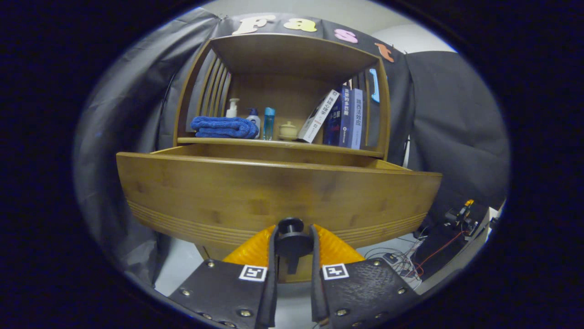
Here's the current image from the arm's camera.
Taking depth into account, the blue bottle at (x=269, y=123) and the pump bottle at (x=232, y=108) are 17.3 centimeters apart.
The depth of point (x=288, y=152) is 35.9 centimeters.
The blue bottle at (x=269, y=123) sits 54.5 centimeters from the camera.
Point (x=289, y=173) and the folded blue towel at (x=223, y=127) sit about 28.3 centimeters from each other.
